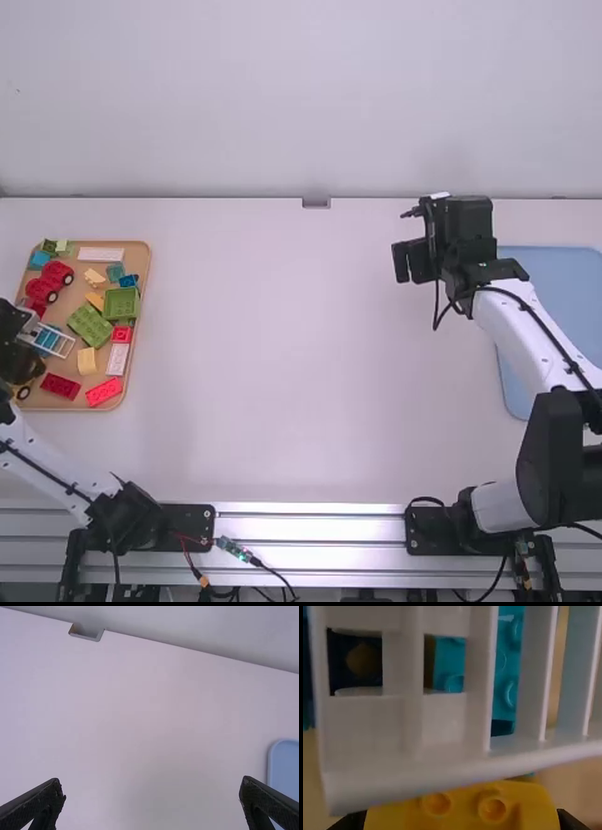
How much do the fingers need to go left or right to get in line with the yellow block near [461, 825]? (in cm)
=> right 0.1 centimetres
